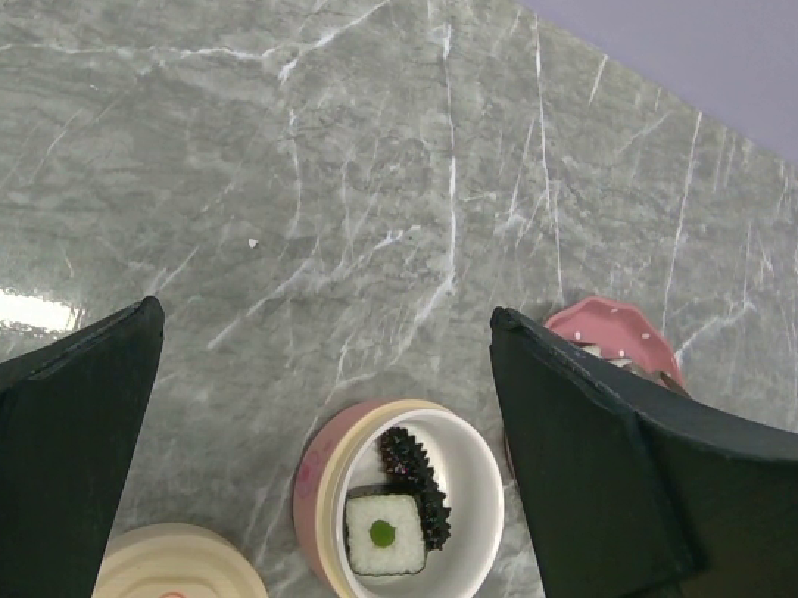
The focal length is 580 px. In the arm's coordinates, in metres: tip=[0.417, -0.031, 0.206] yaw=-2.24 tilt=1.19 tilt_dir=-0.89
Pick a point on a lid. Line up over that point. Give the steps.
Lid: pixel (161, 560)
Spot straight below the gripper: (165, 357)
Gap right in the image ≈ 0.003 m
Gap up in the image ≈ -0.097 m
Image right, in the arm's axes = (cos(yaw), sin(yaw)) = (cos(-2.24), sin(-2.24)) = (-0.620, -0.784)
Image up, in the arm's axes = (-sin(yaw), cos(yaw)) = (0.784, -0.620)
Move = gap right × image right + gap up × image up = 0.003 × (-0.620, -0.784) + (-0.097) × (0.784, -0.620) = (-0.078, 0.058) m
Goal = tip + move = (0.417, -0.031) + (-0.078, 0.058) = (0.339, 0.027) m
Length of the move = √((-0.078)² + 0.058²) = 0.097 m
Lined up before the move (within 0.02 m)? 0.097 ≥ 0.02, so no
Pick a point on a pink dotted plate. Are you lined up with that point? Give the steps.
Pink dotted plate: pixel (599, 321)
Spot straight below the gripper: (165, 357)
Gap right in the image ≈ 0.334 m
Gap up in the image ≈ 0.041 m
Image right, in the arm's axes = (cos(yaw), sin(yaw)) = (cos(-2.24), sin(-2.24)) = (-0.620, -0.784)
Image up, in the arm's axes = (-sin(yaw), cos(yaw)) = (0.784, -0.620)
Move = gap right × image right + gap up × image up = 0.334 × (-0.620, -0.784) + 0.041 × (0.784, -0.620) = (-0.175, -0.287) m
Goal = tip + move = (0.417, -0.031) + (-0.175, -0.287) = (0.242, -0.318) m
Length of the move = √((-0.175)² + (-0.287)²) = 0.336 m
Lined up (within 0.02 m)? 0.336 ≥ 0.02, so no
